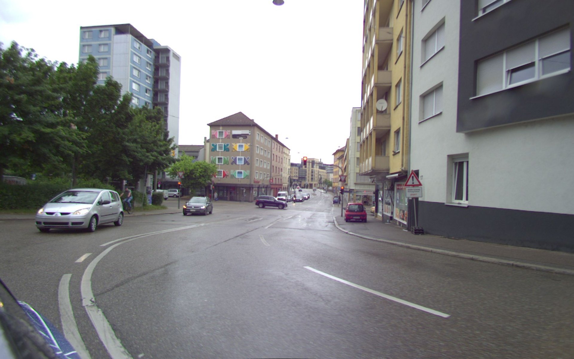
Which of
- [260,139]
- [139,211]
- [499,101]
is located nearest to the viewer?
[499,101]

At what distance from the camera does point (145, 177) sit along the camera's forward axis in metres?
29.4

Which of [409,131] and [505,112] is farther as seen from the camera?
[409,131]

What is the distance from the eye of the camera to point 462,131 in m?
11.3

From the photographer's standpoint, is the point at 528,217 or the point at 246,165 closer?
the point at 528,217

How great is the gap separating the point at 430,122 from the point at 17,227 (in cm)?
1765

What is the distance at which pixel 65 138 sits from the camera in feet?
55.4

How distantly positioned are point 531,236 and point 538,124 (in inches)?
132

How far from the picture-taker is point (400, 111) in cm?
1803

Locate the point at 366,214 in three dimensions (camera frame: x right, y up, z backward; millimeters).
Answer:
(6319, -2652, -22407)

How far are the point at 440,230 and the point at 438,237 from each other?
677 millimetres

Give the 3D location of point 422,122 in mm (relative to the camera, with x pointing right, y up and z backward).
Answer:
(6943, 2717, -14791)

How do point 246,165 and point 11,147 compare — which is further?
point 246,165

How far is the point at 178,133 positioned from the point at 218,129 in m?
12.9

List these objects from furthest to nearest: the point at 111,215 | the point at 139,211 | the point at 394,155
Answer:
1. the point at 139,211
2. the point at 394,155
3. the point at 111,215

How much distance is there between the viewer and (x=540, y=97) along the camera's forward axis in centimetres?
884

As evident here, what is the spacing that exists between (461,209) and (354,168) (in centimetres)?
4853

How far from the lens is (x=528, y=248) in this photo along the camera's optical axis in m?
9.25

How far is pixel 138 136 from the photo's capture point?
85.2ft

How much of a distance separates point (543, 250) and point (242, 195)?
60.3 meters

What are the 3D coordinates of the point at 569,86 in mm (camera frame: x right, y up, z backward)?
(7886, 2468, -8205)

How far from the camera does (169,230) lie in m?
12.4

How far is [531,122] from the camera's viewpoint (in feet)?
30.4
